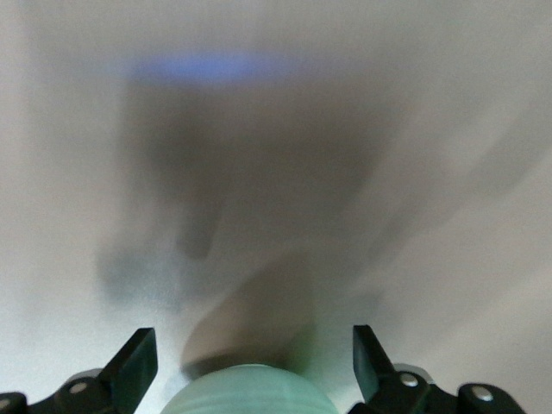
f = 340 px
Query: closest to cam between the dull green rounded bowl wall at column 250, row 393 and the point at column 310, row 26?
Result: The point at column 310, row 26.
Query: I'd like the distance from the camera to the point at column 397, row 52. In cm, please. A rough figure will do.
Result: 10 cm.
Query: Tell me which of the point at column 100, row 218 and the point at column 335, row 392 sits nearer to the lens.
Result: The point at column 100, row 218.
Query: Could you estimate how far the point at column 295, row 264 is from the camera? In cm, please. A rough figure will do.
Result: 16 cm.
Query: The dull green rounded bowl wall at column 250, row 393 and the point at column 417, row 219: distance? In cm, please. A rough figure will do.
Result: 11 cm.
Query: How far is the point at column 94, row 145 from me, looking through this camera? In cm, please. A rough figure will do.
Result: 12 cm.
Query: Distance of the point at column 94, row 145 relative to the point at column 397, row 52? In cm, please. A rough figure will do.
Result: 11 cm.
